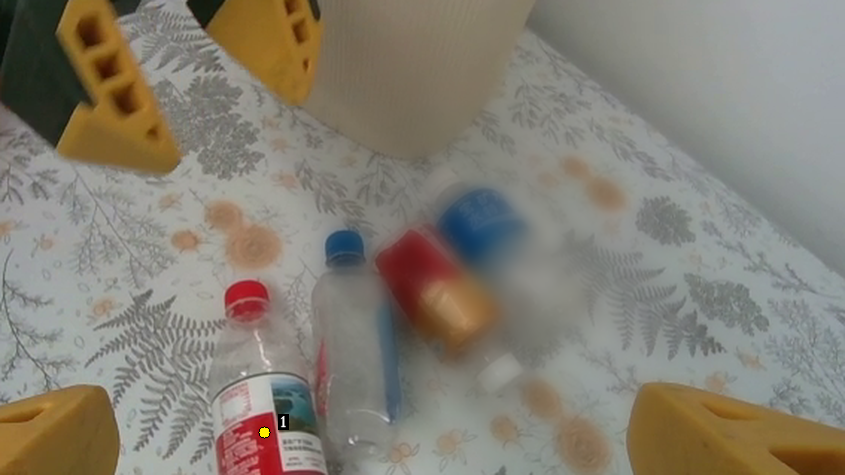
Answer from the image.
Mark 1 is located 26.3 centimetres from the end effector's fingertips.
